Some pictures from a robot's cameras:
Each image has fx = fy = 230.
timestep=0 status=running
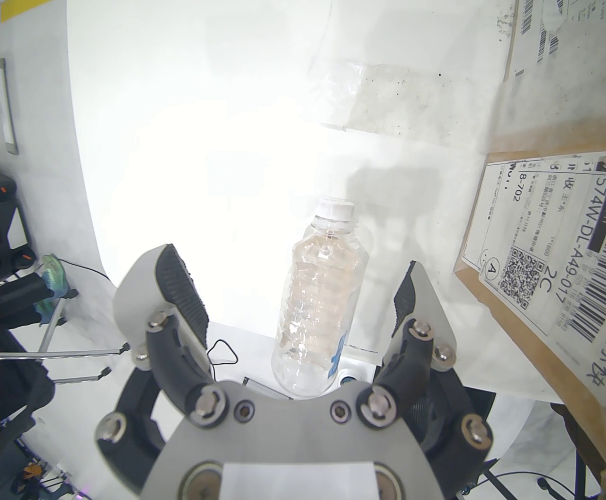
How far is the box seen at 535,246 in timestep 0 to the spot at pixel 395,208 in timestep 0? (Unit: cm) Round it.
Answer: 10
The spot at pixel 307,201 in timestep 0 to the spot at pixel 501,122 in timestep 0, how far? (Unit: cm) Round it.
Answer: 15
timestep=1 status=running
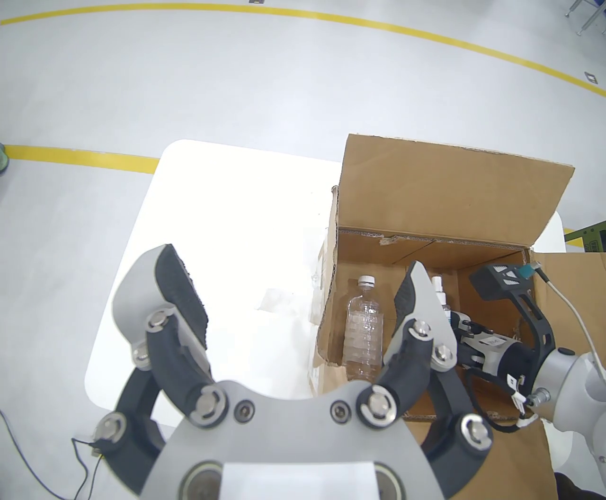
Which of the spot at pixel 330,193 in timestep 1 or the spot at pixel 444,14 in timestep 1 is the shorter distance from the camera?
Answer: spot at pixel 330,193 in timestep 1
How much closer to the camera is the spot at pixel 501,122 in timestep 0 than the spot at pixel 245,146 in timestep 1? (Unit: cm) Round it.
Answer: 109
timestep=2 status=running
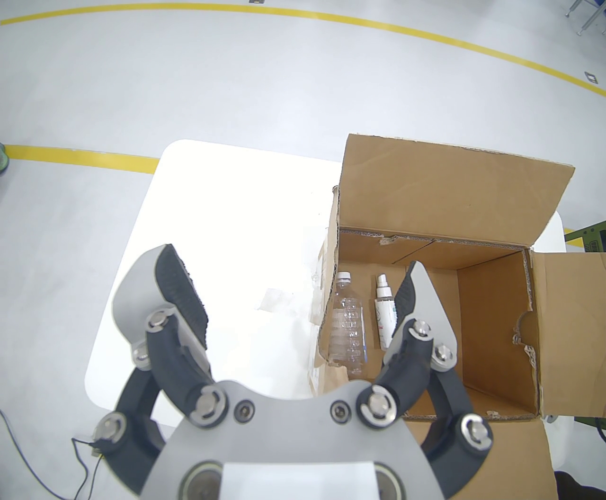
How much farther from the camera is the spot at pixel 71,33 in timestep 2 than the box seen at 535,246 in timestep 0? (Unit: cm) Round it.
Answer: 137
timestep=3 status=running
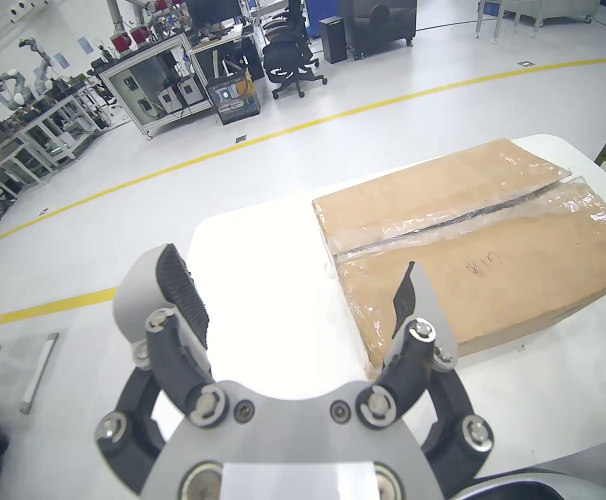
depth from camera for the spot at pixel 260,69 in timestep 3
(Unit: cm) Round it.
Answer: 318
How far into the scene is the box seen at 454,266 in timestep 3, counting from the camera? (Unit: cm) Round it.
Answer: 23
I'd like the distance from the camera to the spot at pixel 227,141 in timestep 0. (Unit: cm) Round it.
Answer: 20
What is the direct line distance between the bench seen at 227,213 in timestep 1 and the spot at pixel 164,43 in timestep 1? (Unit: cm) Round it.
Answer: 181
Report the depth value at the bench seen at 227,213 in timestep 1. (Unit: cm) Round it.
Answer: 49
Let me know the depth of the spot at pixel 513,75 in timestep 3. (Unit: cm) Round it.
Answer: 179
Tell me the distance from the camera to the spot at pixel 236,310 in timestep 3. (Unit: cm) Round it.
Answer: 46
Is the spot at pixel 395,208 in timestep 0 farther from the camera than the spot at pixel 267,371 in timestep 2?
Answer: No.
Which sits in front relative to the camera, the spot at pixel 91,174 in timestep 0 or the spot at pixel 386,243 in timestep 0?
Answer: spot at pixel 386,243 in timestep 0
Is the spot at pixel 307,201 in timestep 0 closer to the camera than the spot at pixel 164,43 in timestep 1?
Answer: Yes.
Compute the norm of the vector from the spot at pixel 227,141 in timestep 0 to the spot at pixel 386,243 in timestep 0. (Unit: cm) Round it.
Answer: 17
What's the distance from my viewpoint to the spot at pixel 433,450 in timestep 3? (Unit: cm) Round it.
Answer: 6
